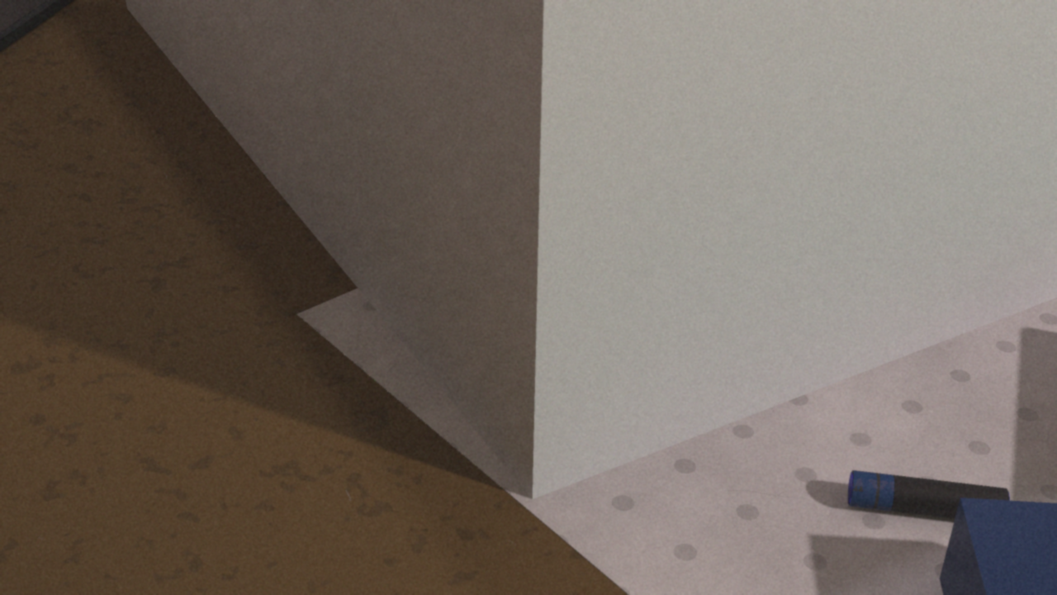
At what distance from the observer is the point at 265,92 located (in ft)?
1.737

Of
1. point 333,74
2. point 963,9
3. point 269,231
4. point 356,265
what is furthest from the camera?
point 269,231

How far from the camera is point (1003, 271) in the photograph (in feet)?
1.552

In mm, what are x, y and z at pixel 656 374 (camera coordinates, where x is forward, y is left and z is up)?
(409, -37, -22)

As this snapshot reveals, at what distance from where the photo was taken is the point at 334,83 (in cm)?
46.0

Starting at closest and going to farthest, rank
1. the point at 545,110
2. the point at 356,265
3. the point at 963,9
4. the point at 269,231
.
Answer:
the point at 545,110, the point at 963,9, the point at 356,265, the point at 269,231

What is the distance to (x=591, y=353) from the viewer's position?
390 mm

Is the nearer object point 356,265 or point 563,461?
point 563,461

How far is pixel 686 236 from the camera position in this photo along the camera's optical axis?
0.386m

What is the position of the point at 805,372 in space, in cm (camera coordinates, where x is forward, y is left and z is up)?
(44.5, -8.8, -2.4)

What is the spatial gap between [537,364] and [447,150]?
6.5 cm

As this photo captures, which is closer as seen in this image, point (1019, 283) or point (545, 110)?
point (545, 110)

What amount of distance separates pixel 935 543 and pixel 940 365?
0.279 ft

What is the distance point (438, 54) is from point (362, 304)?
5.21 inches

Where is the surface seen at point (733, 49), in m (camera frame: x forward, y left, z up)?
(0.359, -0.052, 0.063)

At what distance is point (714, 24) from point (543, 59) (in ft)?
0.163

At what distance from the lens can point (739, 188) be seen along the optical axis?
15.21 inches

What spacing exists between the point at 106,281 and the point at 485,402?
6.35 inches

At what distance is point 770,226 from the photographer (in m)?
0.401

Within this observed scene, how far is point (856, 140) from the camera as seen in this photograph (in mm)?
401

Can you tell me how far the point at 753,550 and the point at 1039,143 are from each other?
16.4 centimetres

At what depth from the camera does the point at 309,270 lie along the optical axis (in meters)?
0.506
